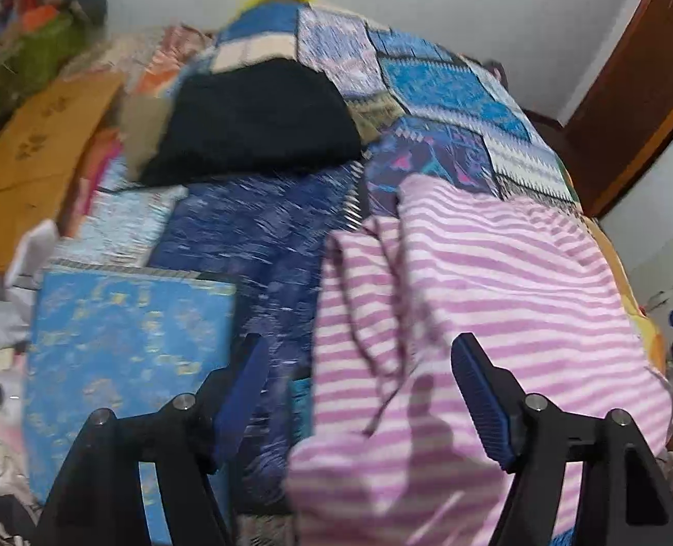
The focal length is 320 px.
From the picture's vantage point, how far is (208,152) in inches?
11.70

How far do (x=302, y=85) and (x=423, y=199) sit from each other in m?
0.270

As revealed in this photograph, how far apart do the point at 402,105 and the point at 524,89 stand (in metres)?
1.937

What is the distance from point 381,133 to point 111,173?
1.144 feet

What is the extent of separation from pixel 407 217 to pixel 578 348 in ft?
0.503

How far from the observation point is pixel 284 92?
1.170ft

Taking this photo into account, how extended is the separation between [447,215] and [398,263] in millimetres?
58

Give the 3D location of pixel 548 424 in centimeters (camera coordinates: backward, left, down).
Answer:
(-5.7, -5.0, 3.7)

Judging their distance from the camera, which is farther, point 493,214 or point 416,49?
point 416,49

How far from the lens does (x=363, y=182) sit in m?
0.309

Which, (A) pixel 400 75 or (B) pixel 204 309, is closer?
(B) pixel 204 309

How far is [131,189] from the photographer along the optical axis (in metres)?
0.303

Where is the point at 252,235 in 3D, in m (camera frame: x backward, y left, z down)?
(-0.273, 0.074, -0.033)

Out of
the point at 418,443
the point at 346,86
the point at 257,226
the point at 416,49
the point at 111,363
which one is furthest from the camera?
the point at 416,49

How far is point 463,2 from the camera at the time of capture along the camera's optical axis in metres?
1.069

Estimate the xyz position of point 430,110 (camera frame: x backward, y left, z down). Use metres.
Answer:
(-0.397, -0.132, -0.233)

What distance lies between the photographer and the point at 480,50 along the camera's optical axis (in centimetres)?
134.0

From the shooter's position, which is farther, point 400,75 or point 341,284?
point 400,75

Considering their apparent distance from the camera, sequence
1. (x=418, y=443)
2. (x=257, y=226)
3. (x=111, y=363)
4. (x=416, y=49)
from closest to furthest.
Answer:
1. (x=418, y=443)
2. (x=111, y=363)
3. (x=257, y=226)
4. (x=416, y=49)

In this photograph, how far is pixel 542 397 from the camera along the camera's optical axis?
6.7cm

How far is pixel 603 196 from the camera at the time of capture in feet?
3.541

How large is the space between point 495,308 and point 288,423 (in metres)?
0.157

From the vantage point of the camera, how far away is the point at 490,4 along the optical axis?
1062 mm
